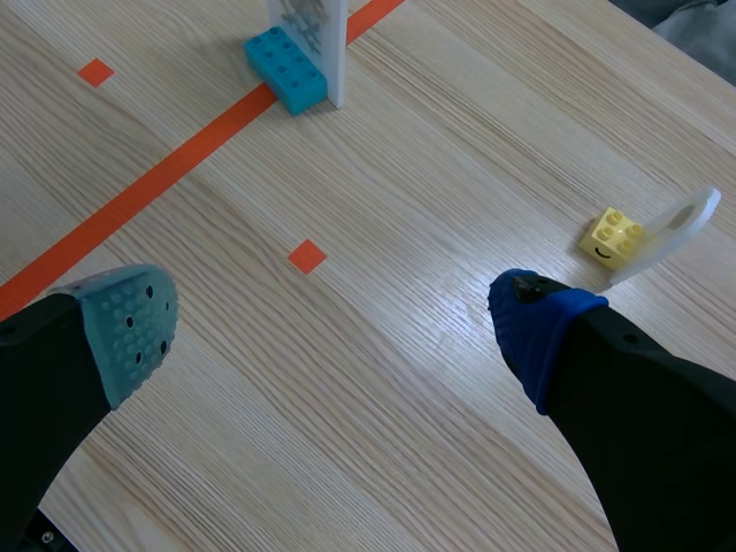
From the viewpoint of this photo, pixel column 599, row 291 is 0.34 metres away.
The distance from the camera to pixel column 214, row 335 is 0.29 metres.
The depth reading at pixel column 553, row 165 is 0.37 metres.
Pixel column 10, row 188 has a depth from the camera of 0.30 metres.
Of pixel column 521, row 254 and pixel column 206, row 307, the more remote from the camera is pixel column 521, row 254.
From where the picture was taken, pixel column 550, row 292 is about 0.10 metres away.
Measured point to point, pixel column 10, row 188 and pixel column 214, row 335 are 0.17 metres apart.
